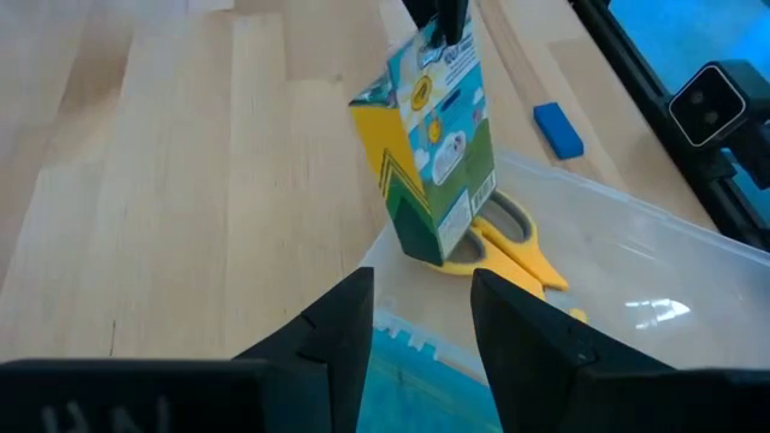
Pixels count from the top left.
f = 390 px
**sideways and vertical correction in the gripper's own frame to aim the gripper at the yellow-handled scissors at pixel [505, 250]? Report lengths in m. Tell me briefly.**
Move the gripper 0.063 meters right and 0.046 meters down.

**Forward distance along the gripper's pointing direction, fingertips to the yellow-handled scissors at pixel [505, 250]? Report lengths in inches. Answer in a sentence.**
The remaining forward travel before the fingers are even with the yellow-handled scissors at pixel [505, 250] is 5.0 inches.

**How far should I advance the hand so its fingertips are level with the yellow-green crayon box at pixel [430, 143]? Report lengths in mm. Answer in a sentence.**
Depth-wise, along the approach, the yellow-green crayon box at pixel [430, 143] lies in front of the fingers by 81 millimeters.

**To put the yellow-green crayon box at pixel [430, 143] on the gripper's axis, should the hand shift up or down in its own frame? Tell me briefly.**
The gripper should go up.

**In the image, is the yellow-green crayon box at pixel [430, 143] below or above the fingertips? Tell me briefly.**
In the image, the yellow-green crayon box at pixel [430, 143] is above the fingertips.

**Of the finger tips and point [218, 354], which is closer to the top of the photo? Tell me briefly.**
The finger tips are closer to the top edge than point [218, 354].

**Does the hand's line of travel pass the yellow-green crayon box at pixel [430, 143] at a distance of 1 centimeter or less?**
No.

